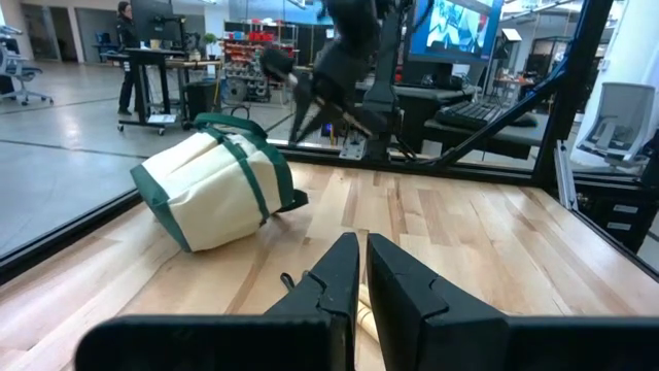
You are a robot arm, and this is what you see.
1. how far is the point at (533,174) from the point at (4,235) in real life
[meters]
roughly 2.416 m
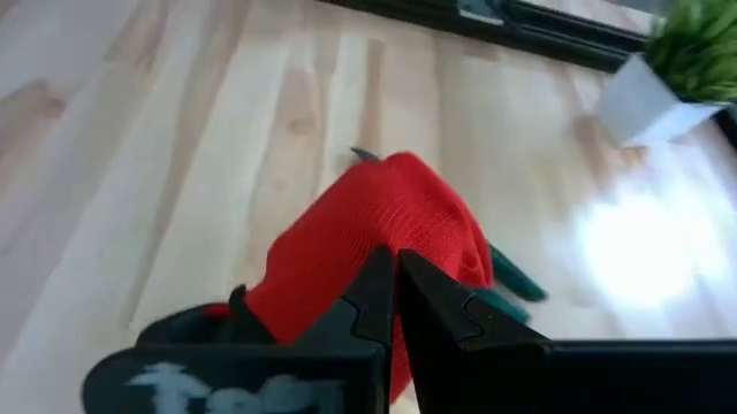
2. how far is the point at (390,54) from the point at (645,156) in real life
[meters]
roughly 0.272 m
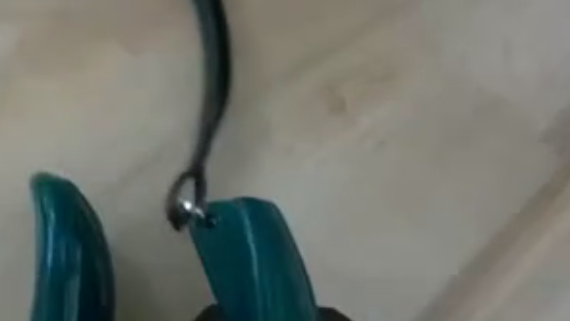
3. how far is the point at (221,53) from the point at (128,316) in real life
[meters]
roughly 0.063 m
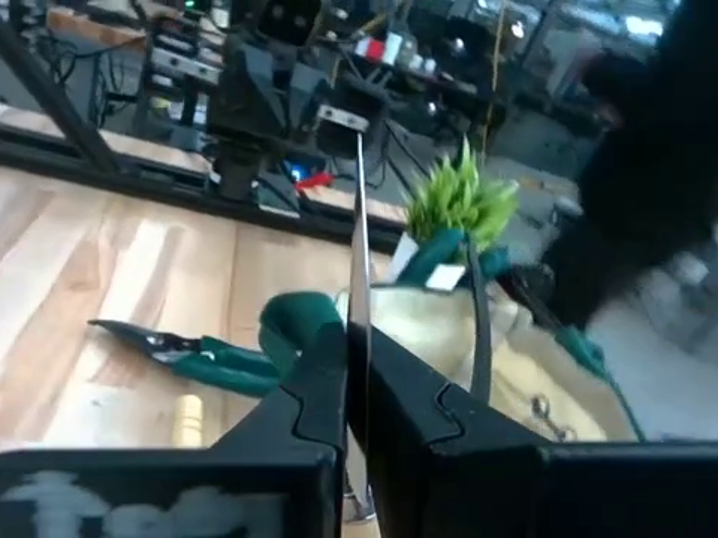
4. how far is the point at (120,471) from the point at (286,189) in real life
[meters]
roughly 0.570 m
